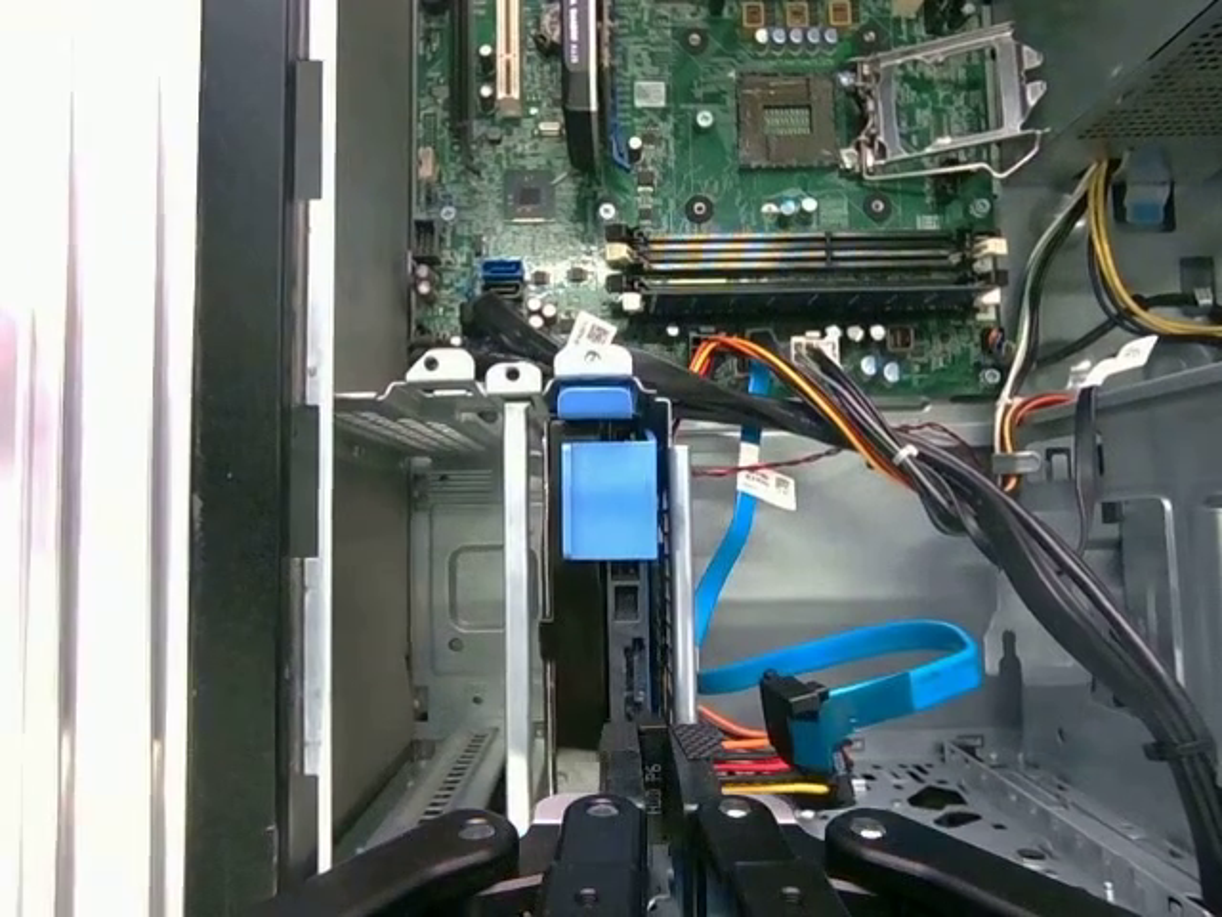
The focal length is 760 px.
Is the small square chip near 527,186 less than 4 cm in width? (Y/N) Y
How should the motherboard near 642,170 be displaced, using the camera's left/right, up/down and forward/back directions, so that it sits where the small square chip near 527,186 is? Answer in cm. Count right and down and forward as positive. (-4.8, +0.7, -0.1)
